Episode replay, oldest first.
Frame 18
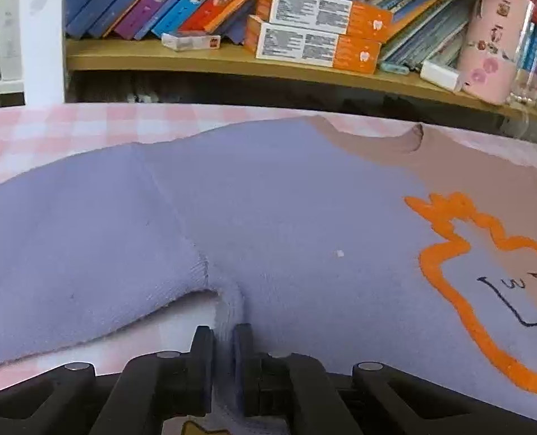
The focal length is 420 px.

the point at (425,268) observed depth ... 22.8 centimetres
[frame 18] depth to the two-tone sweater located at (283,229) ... 22.6 centimetres
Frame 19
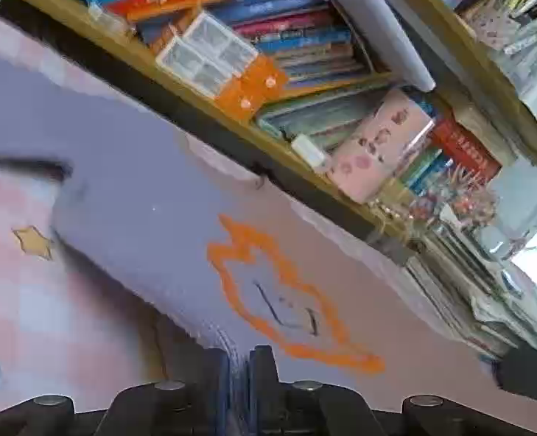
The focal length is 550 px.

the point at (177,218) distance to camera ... 40.2 centimetres
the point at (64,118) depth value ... 37.4 centimetres
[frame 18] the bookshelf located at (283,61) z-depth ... 42.3 centimetres
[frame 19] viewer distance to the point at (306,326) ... 42.2 centimetres
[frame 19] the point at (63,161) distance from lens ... 33.7 centimetres
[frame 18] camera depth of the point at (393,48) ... 50.4 centimetres
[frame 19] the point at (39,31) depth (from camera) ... 55.4 centimetres
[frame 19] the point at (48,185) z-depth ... 32.7 centimetres
